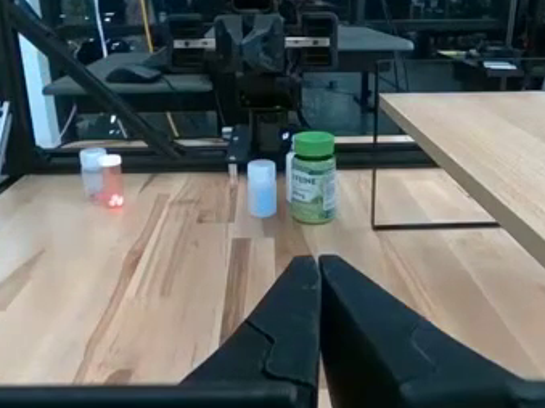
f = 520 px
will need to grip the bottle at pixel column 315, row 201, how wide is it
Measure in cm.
4.5 centimeters
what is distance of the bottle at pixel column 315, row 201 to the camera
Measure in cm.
56.7 centimeters
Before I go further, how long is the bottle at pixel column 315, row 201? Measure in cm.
9.9 centimeters
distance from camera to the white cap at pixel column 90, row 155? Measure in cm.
63.6 centimeters
